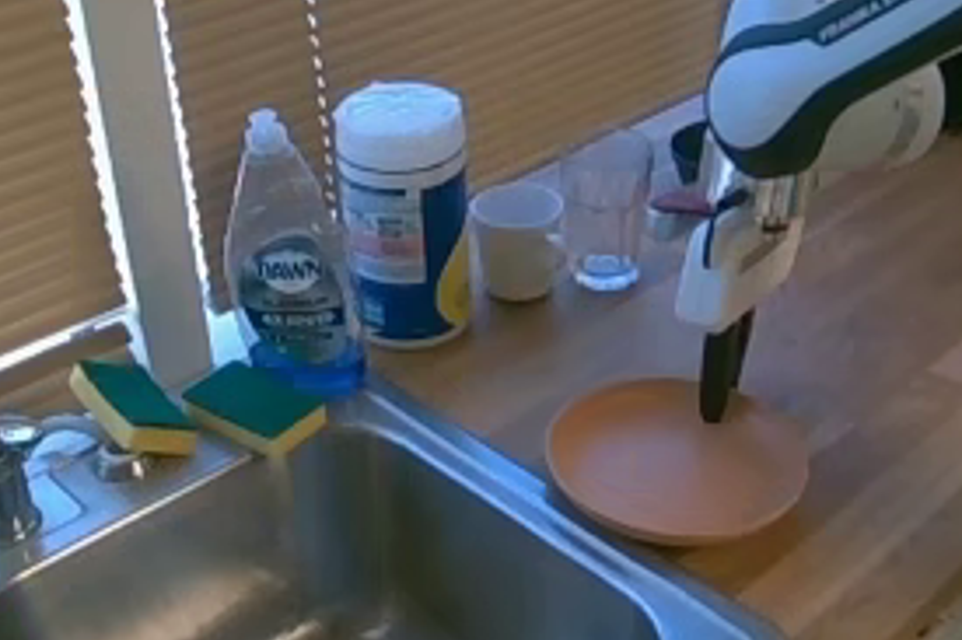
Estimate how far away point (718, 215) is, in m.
0.996
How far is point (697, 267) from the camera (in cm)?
100.2
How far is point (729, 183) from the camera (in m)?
1.036
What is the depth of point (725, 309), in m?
1.011
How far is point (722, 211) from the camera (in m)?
0.996
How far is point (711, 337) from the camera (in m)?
1.083
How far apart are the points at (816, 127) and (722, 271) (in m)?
0.152
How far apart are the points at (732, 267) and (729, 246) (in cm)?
1.8
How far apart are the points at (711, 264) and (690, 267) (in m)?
0.016
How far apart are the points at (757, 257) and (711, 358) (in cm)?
8.8
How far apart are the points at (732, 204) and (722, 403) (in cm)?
17.6
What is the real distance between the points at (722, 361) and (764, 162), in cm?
23.0
